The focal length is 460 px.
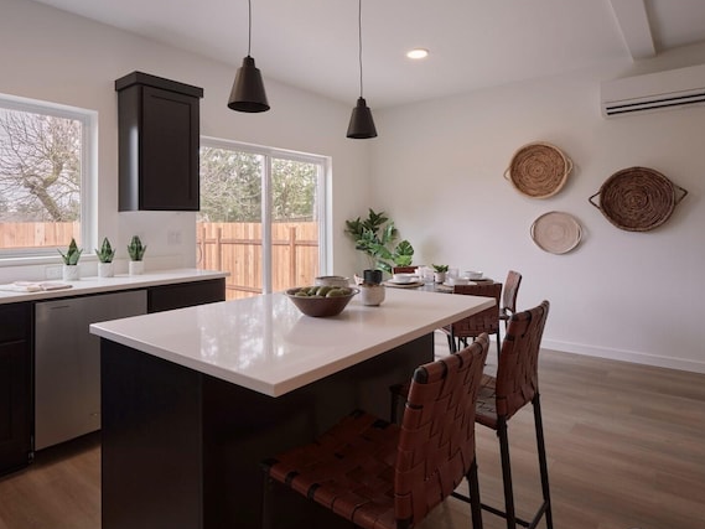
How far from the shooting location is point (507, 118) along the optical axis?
4.79m

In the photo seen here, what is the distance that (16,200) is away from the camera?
301 cm

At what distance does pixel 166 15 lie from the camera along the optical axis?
314cm

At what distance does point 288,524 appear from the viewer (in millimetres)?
1533

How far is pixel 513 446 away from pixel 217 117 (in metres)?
3.44

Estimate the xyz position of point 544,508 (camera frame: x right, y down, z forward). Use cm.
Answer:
(78, 99, 185)

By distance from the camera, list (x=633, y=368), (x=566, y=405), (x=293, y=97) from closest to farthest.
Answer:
(x=566, y=405) → (x=633, y=368) → (x=293, y=97)

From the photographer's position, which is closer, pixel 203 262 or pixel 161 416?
pixel 161 416

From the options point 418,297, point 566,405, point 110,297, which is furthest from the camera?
point 566,405

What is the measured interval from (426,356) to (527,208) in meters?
2.98

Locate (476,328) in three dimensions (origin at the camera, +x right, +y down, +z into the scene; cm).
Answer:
(90, 47, 333)

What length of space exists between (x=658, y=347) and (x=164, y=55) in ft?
16.0

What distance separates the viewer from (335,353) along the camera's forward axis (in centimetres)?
127

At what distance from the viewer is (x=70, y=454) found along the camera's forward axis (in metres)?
2.62

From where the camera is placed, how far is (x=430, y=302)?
6.93 ft

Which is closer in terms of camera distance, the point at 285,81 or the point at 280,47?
the point at 280,47

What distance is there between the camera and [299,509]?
158 cm

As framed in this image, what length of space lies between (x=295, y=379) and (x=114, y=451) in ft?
3.24

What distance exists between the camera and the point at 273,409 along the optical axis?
147 cm

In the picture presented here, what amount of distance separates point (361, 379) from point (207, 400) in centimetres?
72

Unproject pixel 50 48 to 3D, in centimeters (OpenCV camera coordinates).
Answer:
(-198, -141, 301)

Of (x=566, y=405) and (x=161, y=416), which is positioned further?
(x=566, y=405)

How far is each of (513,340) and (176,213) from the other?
3.06 meters
